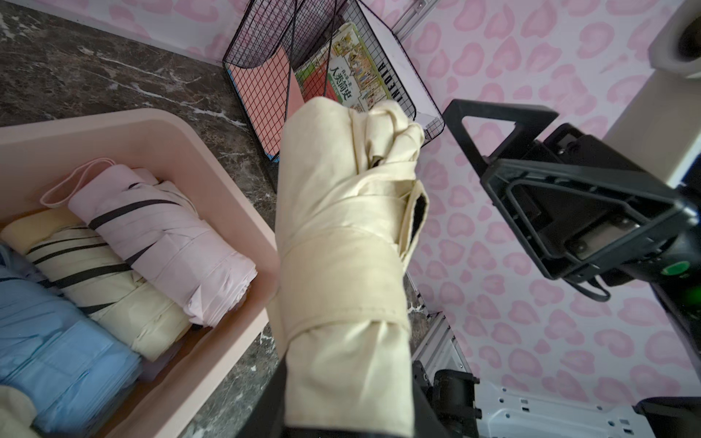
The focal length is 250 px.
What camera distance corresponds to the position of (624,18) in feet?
1.524

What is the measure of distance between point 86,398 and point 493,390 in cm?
52.4

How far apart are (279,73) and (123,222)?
0.445 m

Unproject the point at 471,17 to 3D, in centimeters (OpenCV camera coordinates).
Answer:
(31.7, -46.1, 60.1)

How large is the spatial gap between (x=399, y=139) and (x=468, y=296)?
73.7 centimetres

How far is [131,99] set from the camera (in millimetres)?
367

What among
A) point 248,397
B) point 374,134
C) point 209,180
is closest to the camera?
point 248,397

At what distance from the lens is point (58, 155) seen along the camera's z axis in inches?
7.41

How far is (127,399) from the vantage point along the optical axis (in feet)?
0.730

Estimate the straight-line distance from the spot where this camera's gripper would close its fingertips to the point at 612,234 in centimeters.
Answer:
13.1

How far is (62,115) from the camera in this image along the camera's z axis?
30.3 cm

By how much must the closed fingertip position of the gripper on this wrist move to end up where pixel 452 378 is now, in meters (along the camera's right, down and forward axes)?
(0.163, 0.173, 0.269)

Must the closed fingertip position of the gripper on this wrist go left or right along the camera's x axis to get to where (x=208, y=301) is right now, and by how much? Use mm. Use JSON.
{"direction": "left", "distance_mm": 115}

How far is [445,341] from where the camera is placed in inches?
27.78

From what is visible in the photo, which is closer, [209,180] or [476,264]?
[209,180]

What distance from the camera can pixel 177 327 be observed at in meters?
0.226

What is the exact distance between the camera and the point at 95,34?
367 millimetres

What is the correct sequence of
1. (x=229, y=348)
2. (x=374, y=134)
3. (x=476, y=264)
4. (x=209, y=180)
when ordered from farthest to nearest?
(x=476, y=264)
(x=209, y=180)
(x=229, y=348)
(x=374, y=134)

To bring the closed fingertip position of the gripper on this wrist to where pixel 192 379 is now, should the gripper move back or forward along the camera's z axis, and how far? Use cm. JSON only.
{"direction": "forward", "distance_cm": 9.8}

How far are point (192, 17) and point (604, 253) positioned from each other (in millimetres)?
629

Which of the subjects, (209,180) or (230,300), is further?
(209,180)

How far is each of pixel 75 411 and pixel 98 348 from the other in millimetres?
37

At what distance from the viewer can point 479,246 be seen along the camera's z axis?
667 millimetres

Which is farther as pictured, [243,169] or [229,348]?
[243,169]

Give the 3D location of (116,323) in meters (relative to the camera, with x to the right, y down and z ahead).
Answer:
(-0.188, 0.082, 0.204)

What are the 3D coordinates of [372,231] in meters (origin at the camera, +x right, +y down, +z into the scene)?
(0.010, 0.004, 0.083)

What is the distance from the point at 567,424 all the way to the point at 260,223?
499mm
